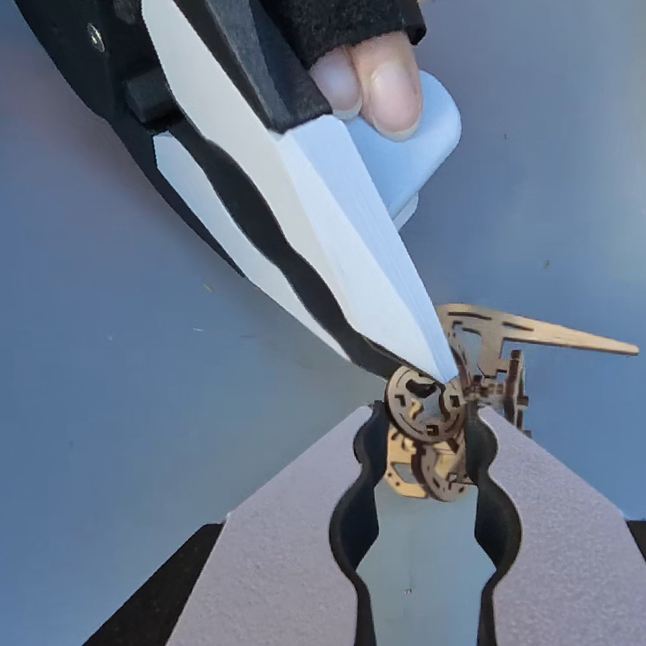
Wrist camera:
> camera to the round wooden wheel disc at (413, 401) distance pls
about 14.4 cm
> camera to the small wooden model at (498, 368) distance pls
about 16.3 cm
> camera to pixel (372, 638) distance pls
about 6.8 cm
> camera to pixel (477, 0) distance pls
about 29.0 cm
> camera to pixel (80, 57) distance pls
about 18.5 cm
> camera to pixel (385, 23) distance pls
about 14.1 cm
> Estimate depth: pixel (119, 514).
about 19.2 cm
> Distance of pixel (513, 309) from the lens?
about 22.0 cm
